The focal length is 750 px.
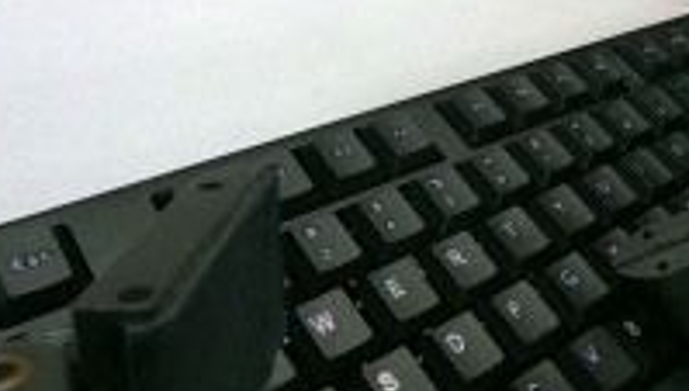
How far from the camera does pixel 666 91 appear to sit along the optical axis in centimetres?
24.7

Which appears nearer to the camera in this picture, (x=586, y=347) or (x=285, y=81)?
(x=586, y=347)

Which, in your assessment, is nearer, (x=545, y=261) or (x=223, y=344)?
(x=223, y=344)

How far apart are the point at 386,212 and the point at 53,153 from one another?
0.09 m

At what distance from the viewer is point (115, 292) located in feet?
0.24

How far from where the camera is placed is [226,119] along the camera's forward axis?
231 millimetres

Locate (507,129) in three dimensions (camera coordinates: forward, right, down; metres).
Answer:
(0.221, 0.049, -0.020)

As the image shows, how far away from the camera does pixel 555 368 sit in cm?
17.0

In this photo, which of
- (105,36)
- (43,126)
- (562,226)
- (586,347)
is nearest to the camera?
(586,347)

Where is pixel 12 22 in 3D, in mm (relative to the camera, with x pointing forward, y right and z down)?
(242, -99, -53)

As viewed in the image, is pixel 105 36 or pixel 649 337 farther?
pixel 105 36

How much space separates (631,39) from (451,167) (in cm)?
11.2

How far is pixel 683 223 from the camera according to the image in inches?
7.49

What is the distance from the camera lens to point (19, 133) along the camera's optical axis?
214 mm

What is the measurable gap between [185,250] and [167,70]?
169 mm

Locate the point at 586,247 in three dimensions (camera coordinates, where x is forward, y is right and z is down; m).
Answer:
(0.195, 0.065, 0.014)

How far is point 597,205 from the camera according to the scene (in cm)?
20.6

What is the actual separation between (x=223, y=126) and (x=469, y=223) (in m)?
0.08

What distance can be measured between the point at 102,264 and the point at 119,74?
8.4 centimetres

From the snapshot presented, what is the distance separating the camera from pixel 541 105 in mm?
226

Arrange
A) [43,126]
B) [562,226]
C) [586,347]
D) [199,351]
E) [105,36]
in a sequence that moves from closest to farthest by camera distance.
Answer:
[199,351] → [586,347] → [562,226] → [43,126] → [105,36]

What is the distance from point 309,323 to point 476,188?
6.4 cm

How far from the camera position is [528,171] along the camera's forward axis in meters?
0.21
